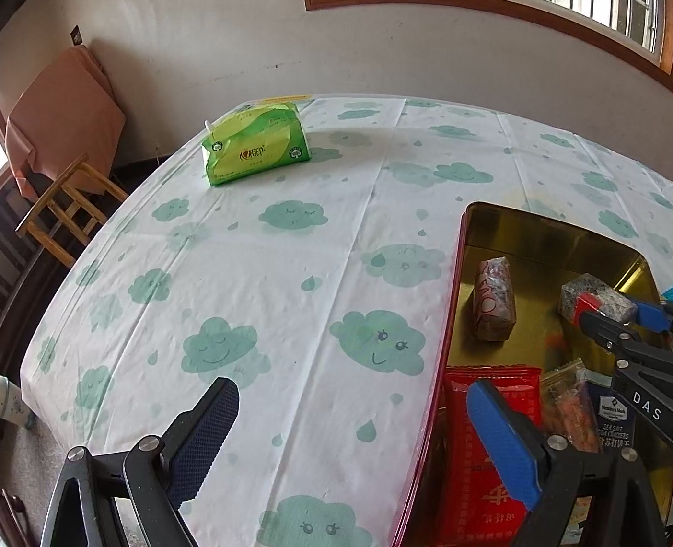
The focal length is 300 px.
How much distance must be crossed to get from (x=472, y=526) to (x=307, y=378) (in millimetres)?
134

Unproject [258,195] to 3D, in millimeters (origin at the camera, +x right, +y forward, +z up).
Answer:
(-89, 321, 90)

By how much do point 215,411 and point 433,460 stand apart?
0.104 metres

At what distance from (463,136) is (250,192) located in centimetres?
29.9

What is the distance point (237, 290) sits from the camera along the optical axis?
238mm

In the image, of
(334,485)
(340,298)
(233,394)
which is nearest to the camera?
(233,394)

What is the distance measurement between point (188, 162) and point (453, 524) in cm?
54.5

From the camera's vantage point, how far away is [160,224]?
1.069 ft

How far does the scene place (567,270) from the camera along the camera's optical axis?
0.665 feet

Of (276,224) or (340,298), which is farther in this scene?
(276,224)

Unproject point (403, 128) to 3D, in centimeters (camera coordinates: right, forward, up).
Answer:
(9.4, 38.7, 21.3)

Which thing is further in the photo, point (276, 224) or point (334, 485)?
point (276, 224)

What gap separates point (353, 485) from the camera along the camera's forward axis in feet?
0.450

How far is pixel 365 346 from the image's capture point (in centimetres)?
19.2

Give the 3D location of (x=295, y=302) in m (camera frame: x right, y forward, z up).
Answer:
(-0.031, 0.223, -0.022)

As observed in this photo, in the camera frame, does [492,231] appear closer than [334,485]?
No

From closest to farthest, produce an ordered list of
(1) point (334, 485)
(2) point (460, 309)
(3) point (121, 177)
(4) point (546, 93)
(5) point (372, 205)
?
(1) point (334, 485), (2) point (460, 309), (5) point (372, 205), (4) point (546, 93), (3) point (121, 177)

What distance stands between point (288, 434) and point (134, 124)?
2.281 meters

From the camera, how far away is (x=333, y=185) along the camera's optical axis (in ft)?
1.018

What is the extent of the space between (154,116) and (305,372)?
2.037 meters

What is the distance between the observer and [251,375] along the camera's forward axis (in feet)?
0.622

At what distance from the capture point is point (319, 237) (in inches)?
10.33

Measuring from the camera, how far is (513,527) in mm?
81
